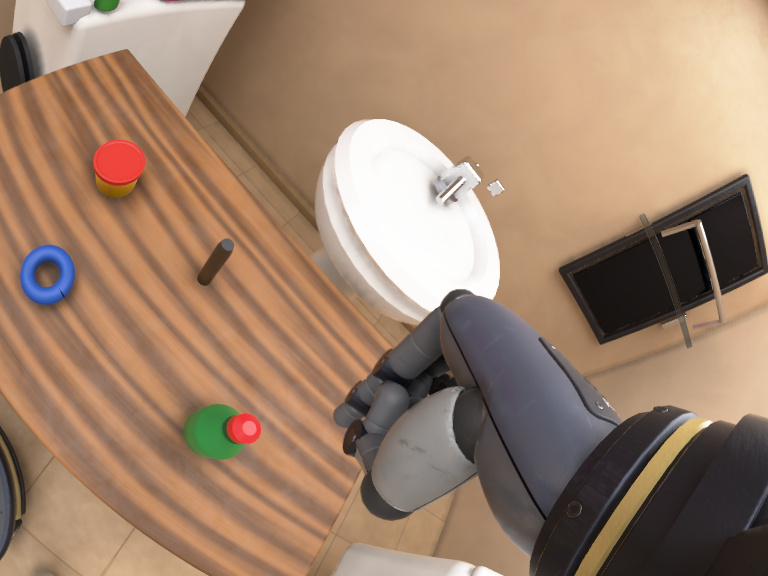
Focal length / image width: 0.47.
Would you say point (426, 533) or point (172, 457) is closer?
point (172, 457)

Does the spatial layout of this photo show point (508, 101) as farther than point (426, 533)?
No

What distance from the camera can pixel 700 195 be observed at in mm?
1045

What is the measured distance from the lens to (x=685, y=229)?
3.386ft

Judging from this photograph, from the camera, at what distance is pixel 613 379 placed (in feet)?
5.470

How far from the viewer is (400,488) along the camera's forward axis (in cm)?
9.9

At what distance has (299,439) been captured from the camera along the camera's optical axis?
567 millimetres

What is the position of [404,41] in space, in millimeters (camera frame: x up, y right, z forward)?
(980, 82, 1199)

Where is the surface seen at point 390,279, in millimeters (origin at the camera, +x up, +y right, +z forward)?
(17, 13, 701)

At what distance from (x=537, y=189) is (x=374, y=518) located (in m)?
1.648

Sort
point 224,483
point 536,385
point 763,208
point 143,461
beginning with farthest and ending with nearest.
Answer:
point 763,208 → point 224,483 → point 143,461 → point 536,385

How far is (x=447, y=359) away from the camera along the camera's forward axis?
0.393 ft

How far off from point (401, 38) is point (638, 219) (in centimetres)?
122.9

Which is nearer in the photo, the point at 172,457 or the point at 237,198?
the point at 172,457

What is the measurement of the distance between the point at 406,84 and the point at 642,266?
4.229 feet

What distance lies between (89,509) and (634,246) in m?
2.298

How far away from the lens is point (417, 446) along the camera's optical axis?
94mm

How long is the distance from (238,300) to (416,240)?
0.428 m

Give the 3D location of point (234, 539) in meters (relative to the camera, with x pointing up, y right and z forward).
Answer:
(-0.378, -0.225, 0.417)

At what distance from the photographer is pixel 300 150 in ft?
5.569

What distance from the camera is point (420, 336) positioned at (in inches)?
5.85

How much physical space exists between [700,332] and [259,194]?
8.004 ft

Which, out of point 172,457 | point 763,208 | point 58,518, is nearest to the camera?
point 172,457
